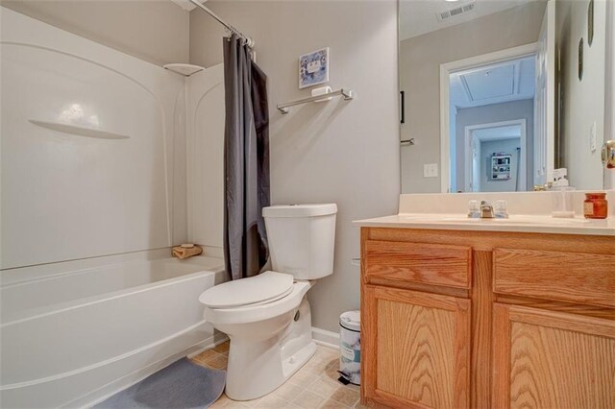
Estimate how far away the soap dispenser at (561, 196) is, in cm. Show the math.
Edge pixels: (559, 168), (564, 217)
True size ~ 19.8 cm
Apparent size = sqrt((564 - 559)**2 + (217 - 168)**2) = 49 px
Focal length ~ 290 px
Depth = focal length * true size / apparent size = 290 * 19.8 / 49 = 117.2 cm
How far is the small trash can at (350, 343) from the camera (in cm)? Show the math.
Edge pixels: (349, 310), (349, 383)
True size ~ 35.4 cm
Apparent size = 383 - 310 = 73 px
Depth = focal length * true size / apparent size = 290 * 35.4 / 73 = 140.6 cm
